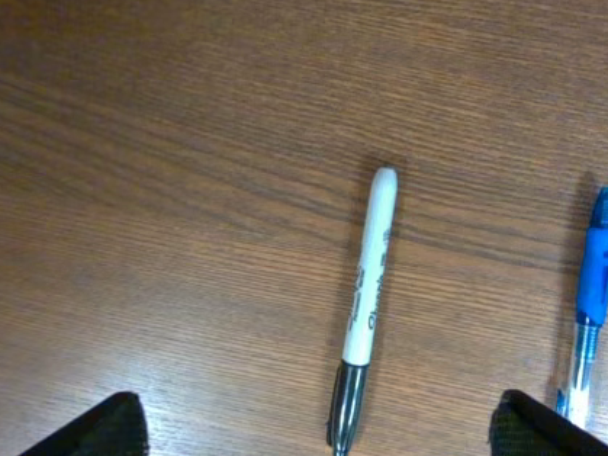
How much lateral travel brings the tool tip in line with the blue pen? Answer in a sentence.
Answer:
That's 11.1 centimeters right.
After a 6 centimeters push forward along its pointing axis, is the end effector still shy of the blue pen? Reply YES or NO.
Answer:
YES
